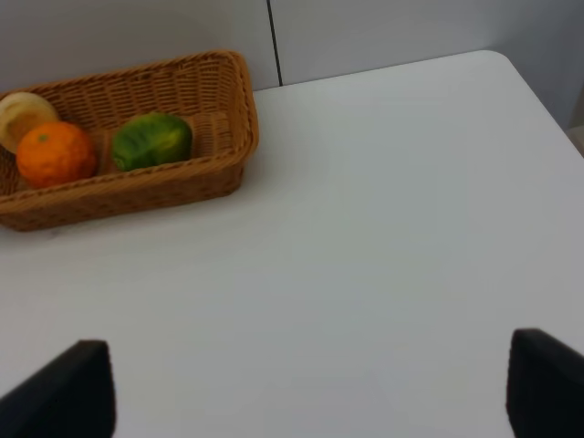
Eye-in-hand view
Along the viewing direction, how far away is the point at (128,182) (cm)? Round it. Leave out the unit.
49

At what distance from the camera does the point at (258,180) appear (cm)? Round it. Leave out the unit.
57

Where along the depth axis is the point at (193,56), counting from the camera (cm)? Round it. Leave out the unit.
62

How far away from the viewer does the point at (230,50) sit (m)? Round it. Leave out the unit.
0.62

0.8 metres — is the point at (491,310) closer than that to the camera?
yep

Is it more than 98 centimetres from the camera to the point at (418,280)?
nope

